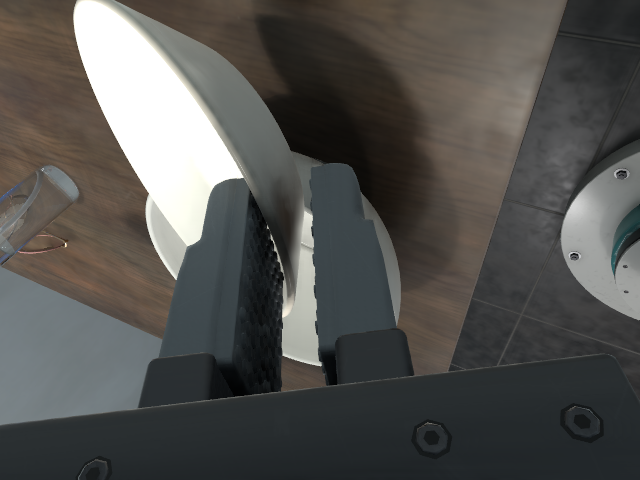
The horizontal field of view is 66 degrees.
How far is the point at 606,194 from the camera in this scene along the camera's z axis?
989 millimetres

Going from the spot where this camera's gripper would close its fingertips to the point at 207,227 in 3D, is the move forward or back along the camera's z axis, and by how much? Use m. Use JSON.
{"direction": "back", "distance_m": 0.024}

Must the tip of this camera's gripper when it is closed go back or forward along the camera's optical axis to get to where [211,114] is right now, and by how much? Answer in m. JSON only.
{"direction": "back", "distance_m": 0.027}

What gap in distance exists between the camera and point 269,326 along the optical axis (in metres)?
0.112

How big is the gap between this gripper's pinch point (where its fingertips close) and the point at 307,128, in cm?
14.5

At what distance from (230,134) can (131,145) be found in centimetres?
10.0

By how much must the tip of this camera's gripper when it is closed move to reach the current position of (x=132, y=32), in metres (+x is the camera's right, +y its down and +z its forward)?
(-0.045, -0.054, 0.003)

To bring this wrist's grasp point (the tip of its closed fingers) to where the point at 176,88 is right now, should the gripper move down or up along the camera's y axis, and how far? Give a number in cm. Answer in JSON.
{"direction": "up", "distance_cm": 4.6}

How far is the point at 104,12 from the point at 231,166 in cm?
5.5

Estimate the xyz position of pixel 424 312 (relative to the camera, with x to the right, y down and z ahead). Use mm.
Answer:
(71, 49, 333)

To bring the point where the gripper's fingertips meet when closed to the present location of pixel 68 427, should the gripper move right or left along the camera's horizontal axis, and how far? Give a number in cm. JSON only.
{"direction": "left", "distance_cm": 2.9}

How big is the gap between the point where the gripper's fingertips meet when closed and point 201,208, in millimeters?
75

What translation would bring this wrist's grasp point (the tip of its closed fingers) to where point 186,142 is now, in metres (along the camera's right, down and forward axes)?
(-0.043, -0.033, 0.051)

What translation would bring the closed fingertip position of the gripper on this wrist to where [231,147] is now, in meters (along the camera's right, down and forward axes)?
(-0.012, -0.017, -0.026)

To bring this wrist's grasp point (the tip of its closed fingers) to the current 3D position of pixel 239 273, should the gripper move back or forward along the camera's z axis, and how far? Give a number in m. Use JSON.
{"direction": "back", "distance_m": 0.036}

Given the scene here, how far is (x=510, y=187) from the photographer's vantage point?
1.132 meters

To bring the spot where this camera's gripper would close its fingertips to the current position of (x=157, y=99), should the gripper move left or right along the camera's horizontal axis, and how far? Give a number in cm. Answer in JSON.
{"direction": "left", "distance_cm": 5.0}

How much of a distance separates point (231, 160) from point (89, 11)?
0.055 m

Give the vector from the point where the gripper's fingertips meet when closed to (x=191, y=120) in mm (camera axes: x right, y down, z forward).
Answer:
(-37, -37, 33)

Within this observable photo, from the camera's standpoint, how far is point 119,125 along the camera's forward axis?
0.184 m
